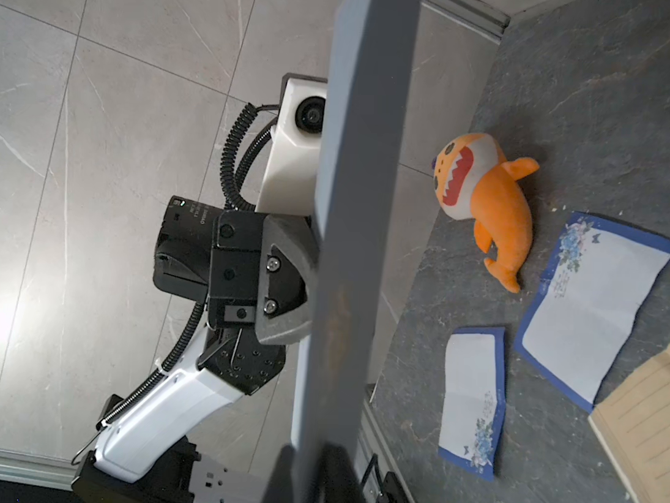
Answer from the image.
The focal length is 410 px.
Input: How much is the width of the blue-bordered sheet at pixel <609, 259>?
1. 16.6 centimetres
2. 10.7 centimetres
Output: 2.
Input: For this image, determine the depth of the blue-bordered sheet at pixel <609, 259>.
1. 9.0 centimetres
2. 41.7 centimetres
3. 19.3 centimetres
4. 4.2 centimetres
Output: 2.
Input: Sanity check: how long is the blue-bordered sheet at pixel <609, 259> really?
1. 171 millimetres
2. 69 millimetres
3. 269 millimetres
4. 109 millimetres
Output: 1.
